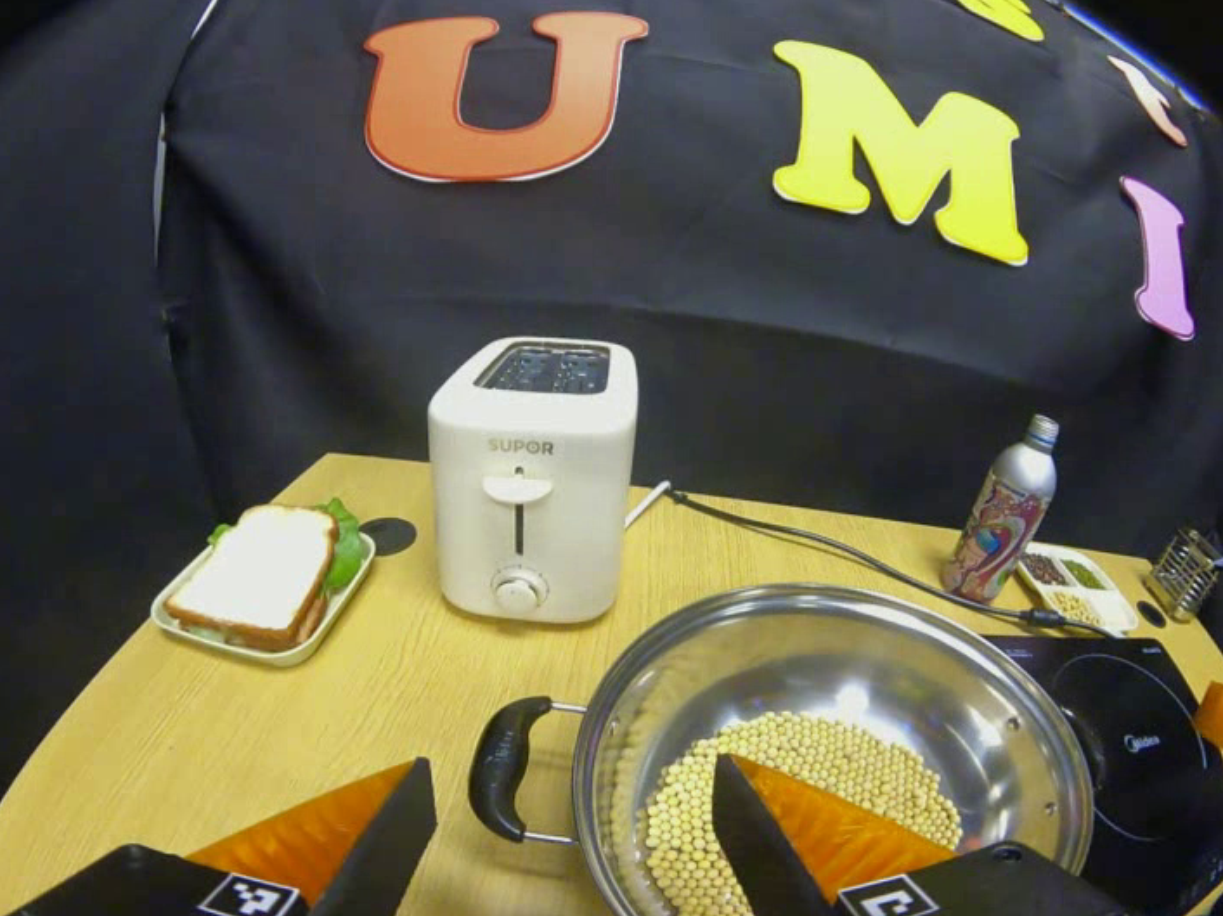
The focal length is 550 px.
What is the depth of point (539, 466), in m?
0.293
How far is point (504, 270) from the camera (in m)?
0.526
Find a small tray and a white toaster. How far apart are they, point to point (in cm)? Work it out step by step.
Small tray: pixel (203, 636), depth ≈ 29.5 cm
White toaster: pixel (534, 411), depth ≈ 29.5 cm
Offset in the image plane ≈ 27.0 cm
Depth offset = 29.5 − 29.5 = 0.0 cm
Total distance = √(offset in the image plane² + depth offset²) = √(27.0² + 0.0²) = 27.0 cm
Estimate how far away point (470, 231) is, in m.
0.498
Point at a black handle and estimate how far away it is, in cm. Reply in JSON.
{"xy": [503, 743], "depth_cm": 20.5}
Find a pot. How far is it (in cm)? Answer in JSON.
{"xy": [842, 653], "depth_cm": 29.2}
